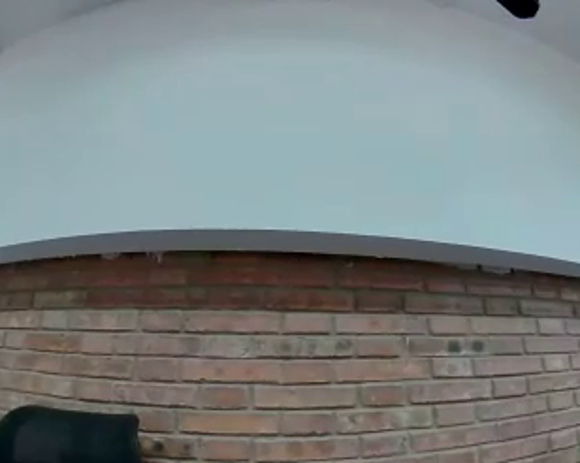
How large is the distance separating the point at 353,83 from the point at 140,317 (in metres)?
0.86

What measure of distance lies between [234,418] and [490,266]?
2.481 ft

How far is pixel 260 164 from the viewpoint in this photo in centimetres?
70.9

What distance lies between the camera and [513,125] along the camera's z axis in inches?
30.94

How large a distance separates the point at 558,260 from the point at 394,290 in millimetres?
464

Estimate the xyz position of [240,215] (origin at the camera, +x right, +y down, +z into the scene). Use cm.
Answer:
(-10.5, -3.5, 64.2)

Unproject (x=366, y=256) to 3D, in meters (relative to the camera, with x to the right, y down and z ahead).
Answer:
(0.190, 0.060, 0.712)

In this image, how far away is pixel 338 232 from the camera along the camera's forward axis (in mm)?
599

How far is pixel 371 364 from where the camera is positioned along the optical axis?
22.48 inches

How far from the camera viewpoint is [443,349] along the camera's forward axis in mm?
564

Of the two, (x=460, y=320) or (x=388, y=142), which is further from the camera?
(x=388, y=142)

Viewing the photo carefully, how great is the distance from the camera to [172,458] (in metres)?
0.52

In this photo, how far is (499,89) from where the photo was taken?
35.48 inches

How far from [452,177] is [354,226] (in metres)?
0.31

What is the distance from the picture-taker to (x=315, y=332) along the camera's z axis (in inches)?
24.68

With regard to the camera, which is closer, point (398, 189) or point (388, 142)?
point (398, 189)

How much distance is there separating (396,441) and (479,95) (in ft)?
3.72

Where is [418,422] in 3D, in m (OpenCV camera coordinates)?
(0.266, 0.420, 0.484)

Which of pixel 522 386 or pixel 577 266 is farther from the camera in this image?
pixel 577 266

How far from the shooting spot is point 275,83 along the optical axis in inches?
34.60

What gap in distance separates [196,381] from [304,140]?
0.62 meters
